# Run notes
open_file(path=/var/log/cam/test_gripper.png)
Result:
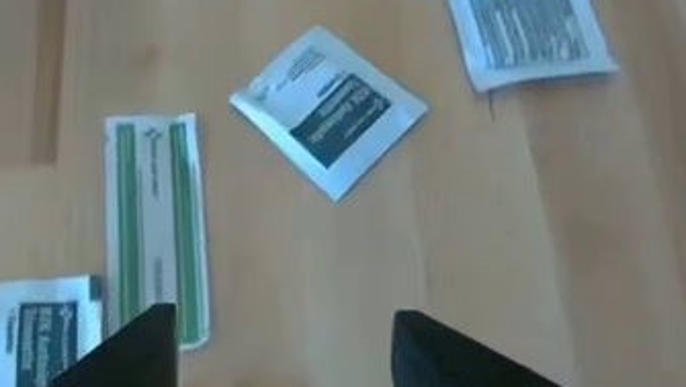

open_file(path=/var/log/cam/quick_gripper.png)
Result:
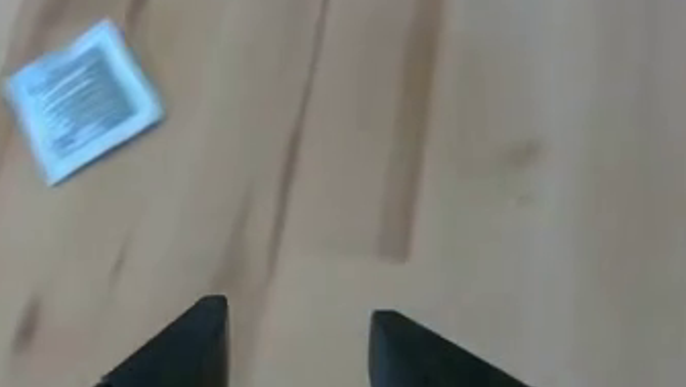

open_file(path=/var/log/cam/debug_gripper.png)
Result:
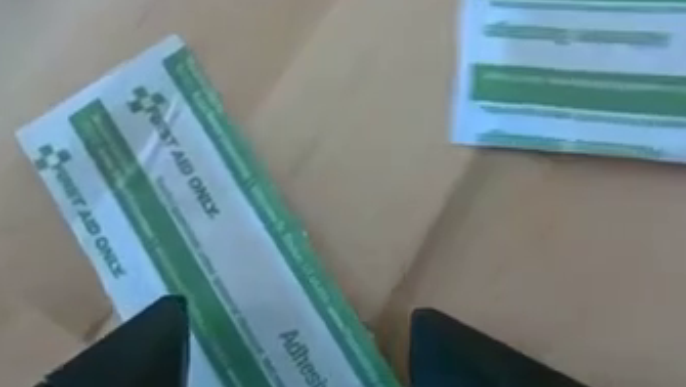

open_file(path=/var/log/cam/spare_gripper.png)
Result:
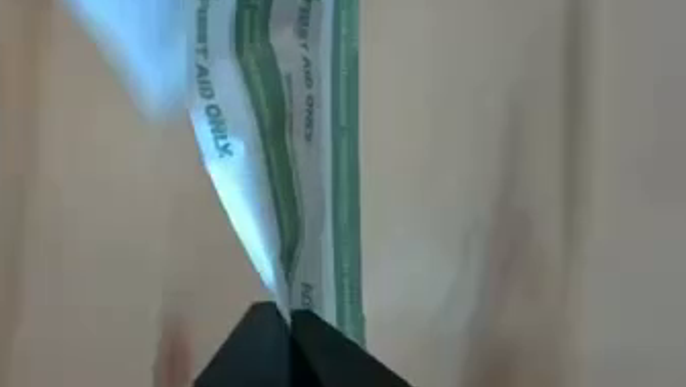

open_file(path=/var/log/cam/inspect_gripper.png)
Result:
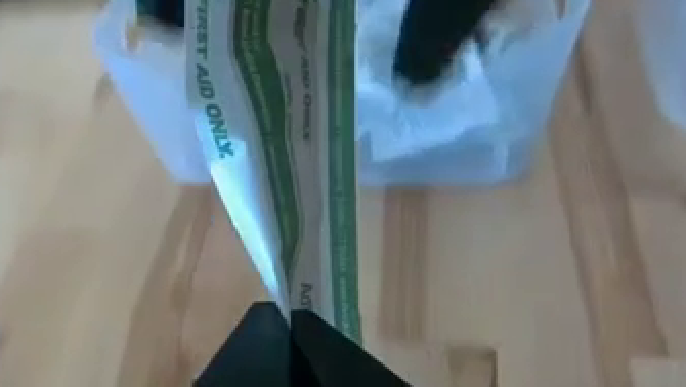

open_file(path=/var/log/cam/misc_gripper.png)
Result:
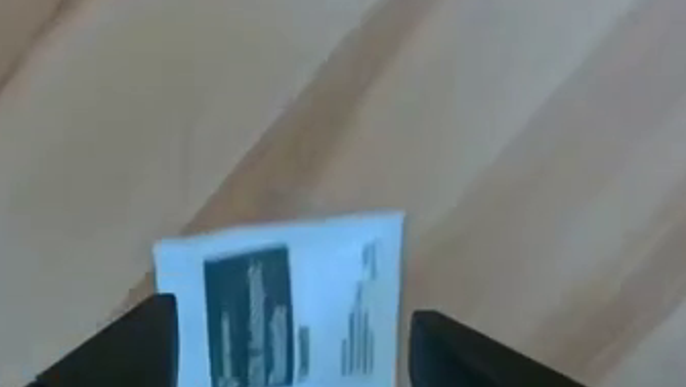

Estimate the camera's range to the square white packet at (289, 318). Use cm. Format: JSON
{"result_cm": 15.6}
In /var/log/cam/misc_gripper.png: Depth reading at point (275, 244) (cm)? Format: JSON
{"result_cm": 14.8}
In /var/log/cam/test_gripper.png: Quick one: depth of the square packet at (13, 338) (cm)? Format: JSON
{"result_cm": 20.6}
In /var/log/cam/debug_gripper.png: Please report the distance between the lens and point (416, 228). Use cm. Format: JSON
{"result_cm": 12.2}
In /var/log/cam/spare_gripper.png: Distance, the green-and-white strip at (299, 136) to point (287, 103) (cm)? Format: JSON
{"result_cm": 0.6}
